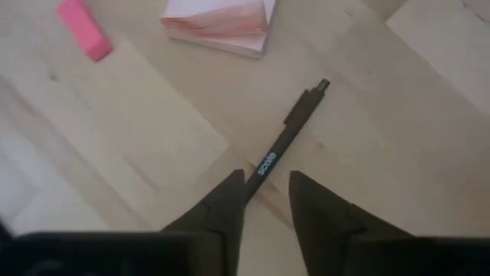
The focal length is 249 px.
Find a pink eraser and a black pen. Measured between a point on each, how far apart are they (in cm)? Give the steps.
Pink eraser: pixel (84, 28), depth ≈ 19.0 cm
Black pen: pixel (285, 140), depth ≈ 18.2 cm
Gap across the image ≈ 17.6 cm
Depth gap = 19.0 − 18.2 = 0.8 cm
Straight-line distance = √(gap across the image² + depth gap²) = √(17.6² + 0.8²) = 17.6 cm
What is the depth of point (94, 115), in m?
0.199
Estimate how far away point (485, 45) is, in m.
0.171
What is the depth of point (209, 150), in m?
0.191
